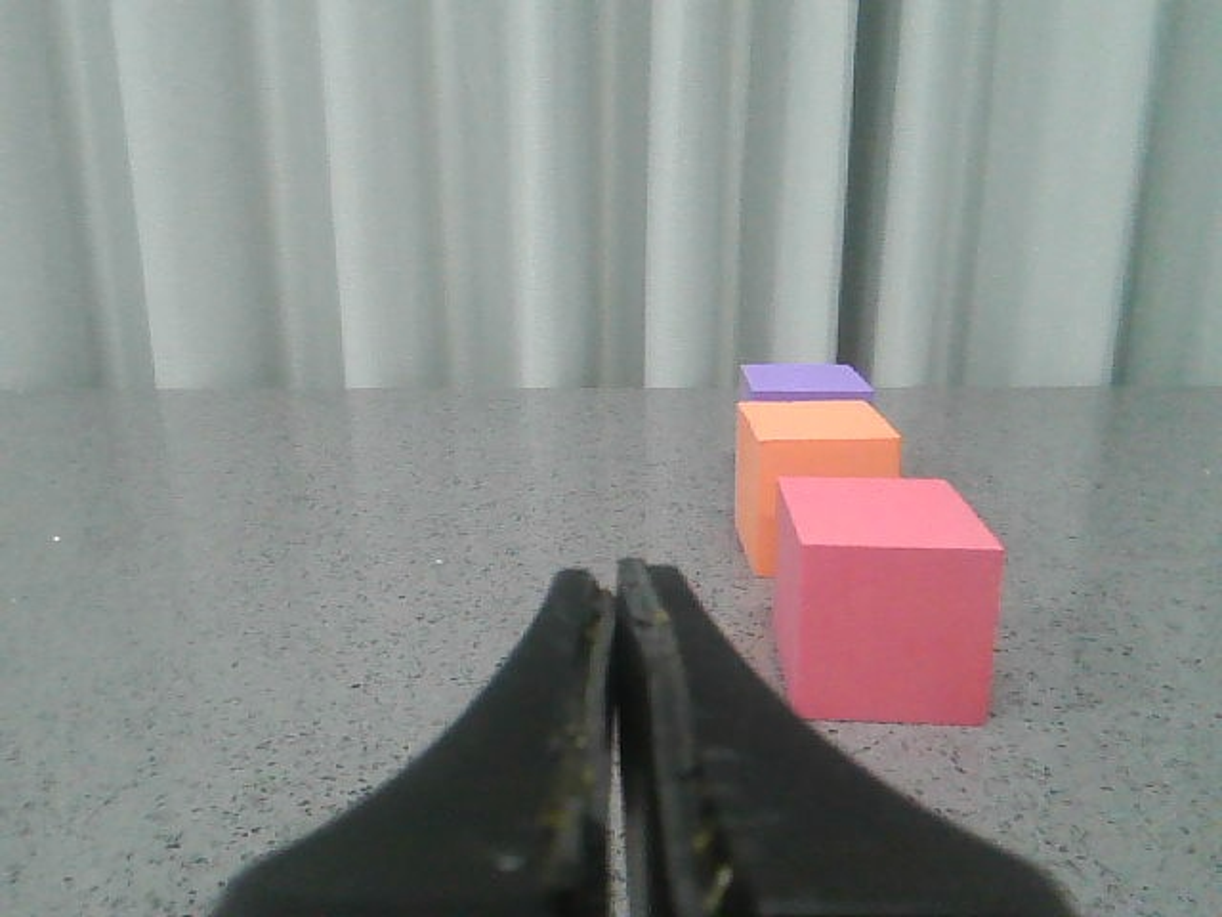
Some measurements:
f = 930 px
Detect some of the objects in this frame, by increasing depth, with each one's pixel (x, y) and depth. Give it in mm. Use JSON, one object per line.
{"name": "red cube", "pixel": [886, 606], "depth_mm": 288}
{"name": "orange cube", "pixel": [776, 440], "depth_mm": 383}
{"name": "purple cube", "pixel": [793, 381], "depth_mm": 494}
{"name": "white curtain", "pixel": [201, 193], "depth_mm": 695}

